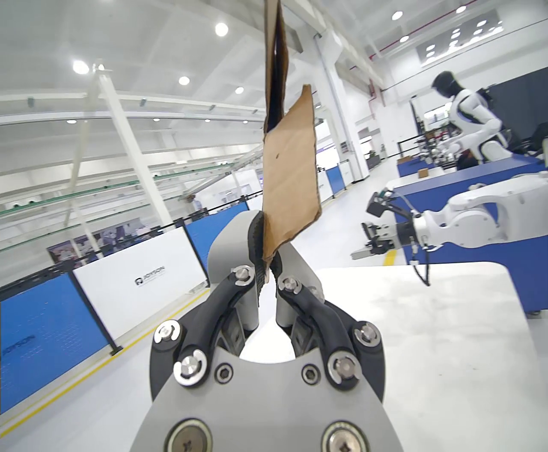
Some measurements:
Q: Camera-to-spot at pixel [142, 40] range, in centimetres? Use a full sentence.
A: The scene depth at the spot at pixel [142, 40] is 287 centimeters.
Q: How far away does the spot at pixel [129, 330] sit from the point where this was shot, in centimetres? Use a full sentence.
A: Relative to the camera, the spot at pixel [129, 330] sits at a depth of 212 centimeters.
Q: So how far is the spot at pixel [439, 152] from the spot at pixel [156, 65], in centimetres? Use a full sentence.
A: The distance from the spot at pixel [439, 152] to the spot at pixel [156, 65] is 441 centimeters.
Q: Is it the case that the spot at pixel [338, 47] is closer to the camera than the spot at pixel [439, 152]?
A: No
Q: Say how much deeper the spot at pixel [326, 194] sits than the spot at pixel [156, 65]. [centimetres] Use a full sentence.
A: Measured from the camera, the spot at pixel [326, 194] sits behind the spot at pixel [156, 65] by 259 centimeters.
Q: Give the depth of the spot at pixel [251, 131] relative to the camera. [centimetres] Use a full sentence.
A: The distance between the lens and the spot at pixel [251, 131] is 640 centimeters.
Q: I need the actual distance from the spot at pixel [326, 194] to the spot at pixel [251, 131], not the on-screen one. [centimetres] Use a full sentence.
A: The estimated distance from the spot at pixel [251, 131] to the spot at pixel [326, 194] is 309 centimeters.
